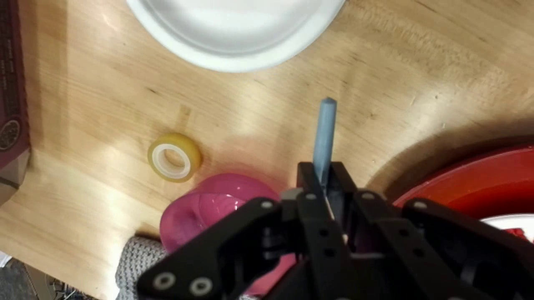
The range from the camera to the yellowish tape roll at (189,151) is 26.5 centimetres.
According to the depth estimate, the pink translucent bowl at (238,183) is 25.6 centimetres from the camera.
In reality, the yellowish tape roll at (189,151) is 4.4 centimetres wide.
